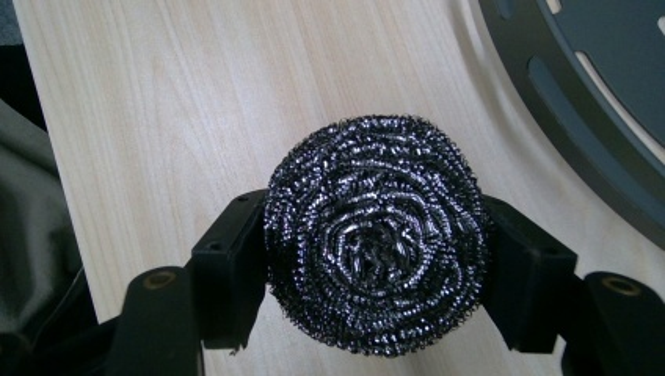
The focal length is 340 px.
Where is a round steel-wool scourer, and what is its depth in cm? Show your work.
Position in the image: (377, 220)
Endpoints: (377, 116), (377, 354)
Apparent size = 354 − 116 = 238 px
Actual size ≈ 4.8 cm
Depth = focal length × actual size / apparent size = 340 × 4.8 / 238 = 6.9 cm
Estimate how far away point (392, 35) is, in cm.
16.8
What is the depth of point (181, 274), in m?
0.063
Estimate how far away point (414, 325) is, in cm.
6.6
